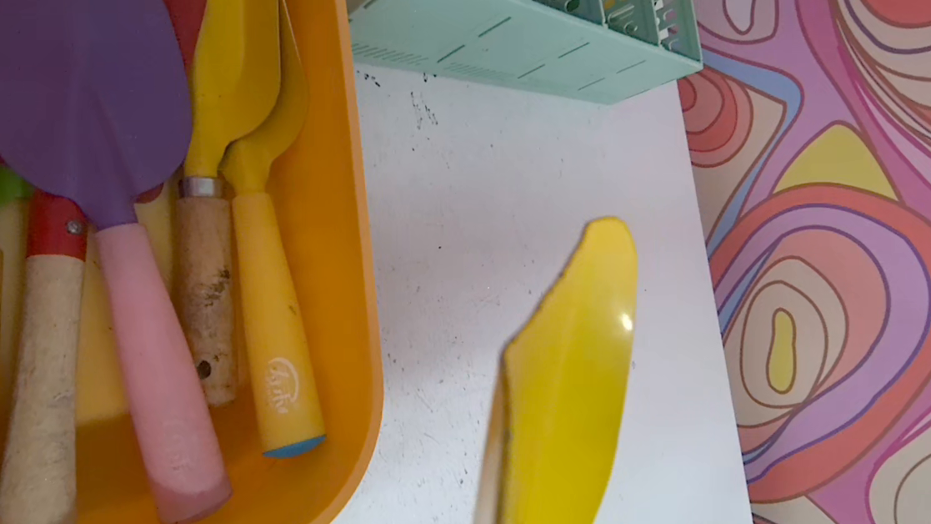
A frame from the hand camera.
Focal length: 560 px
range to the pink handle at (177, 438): 19.7 cm
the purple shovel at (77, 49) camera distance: 18.6 cm
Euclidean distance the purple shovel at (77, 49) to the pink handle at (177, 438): 12.8 cm
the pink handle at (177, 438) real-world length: 10.1 cm
